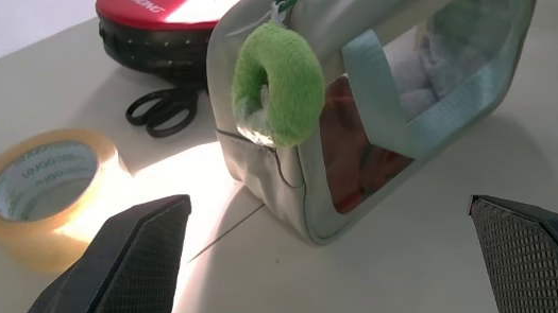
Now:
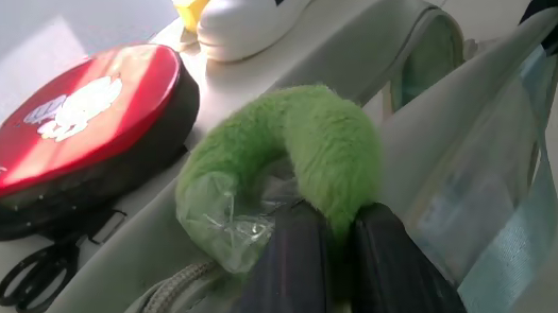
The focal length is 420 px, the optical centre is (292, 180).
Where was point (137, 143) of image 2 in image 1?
hidden
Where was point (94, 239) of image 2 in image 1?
hidden
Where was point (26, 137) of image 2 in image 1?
out of view
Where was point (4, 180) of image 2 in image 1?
[164, 19]
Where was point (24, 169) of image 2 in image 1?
[180, 14]
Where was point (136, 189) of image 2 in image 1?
hidden
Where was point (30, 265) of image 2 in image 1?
[154, 99]
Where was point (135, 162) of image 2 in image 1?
hidden
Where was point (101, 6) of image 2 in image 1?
out of view
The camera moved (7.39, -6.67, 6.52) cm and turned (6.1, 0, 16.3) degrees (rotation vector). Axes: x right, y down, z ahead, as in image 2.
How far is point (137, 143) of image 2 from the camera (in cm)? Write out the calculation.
In image 1: hidden, so can't triangulate
Depth by eye ≈ 33.9 cm
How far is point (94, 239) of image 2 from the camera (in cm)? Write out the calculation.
In image 1: hidden, so can't triangulate
Depth by eye ≈ 35.1 cm
